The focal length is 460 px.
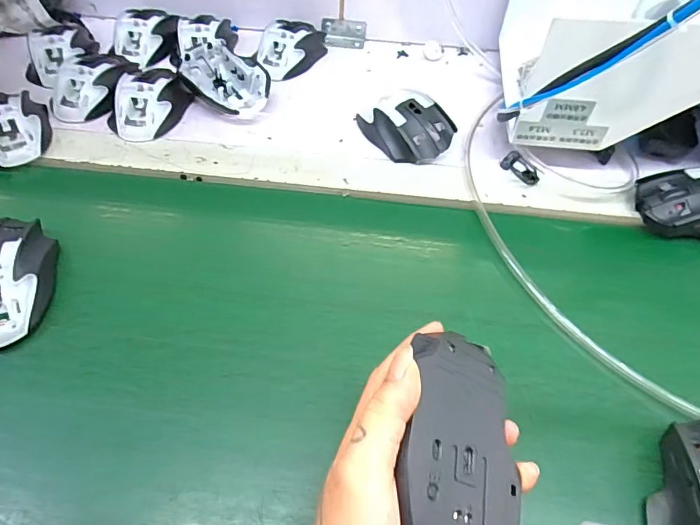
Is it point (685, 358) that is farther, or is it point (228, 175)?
point (228, 175)

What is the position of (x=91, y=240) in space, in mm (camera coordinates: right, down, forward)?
(-233, -19, 398)

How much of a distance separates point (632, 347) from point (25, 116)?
1.945ft

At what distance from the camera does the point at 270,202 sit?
1.412 feet

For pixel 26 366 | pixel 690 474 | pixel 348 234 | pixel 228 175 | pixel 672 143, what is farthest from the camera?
pixel 672 143

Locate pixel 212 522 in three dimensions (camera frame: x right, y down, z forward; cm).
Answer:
(-8.4, 15.8, 27.3)

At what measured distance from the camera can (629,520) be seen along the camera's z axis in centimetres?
29.4

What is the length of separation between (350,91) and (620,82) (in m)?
0.277

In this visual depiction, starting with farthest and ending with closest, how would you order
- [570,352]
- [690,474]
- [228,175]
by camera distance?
[228,175] > [570,352] > [690,474]

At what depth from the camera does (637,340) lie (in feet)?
1.241

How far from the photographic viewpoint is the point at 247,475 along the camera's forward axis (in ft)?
0.958

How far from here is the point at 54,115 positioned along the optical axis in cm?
47.9

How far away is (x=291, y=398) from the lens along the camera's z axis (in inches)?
12.94

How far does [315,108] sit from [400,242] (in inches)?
8.43

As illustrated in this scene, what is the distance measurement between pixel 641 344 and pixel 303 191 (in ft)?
1.036

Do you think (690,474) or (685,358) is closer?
(690,474)

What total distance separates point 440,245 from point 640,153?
26.7cm

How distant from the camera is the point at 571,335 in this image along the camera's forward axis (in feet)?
1.198

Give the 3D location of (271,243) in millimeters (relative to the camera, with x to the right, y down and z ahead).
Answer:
(-70, -17, 398)

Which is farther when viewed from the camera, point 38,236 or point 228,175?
point 228,175

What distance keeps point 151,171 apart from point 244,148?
0.096 metres

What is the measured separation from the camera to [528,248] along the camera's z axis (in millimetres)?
420

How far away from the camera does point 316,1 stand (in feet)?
1.946
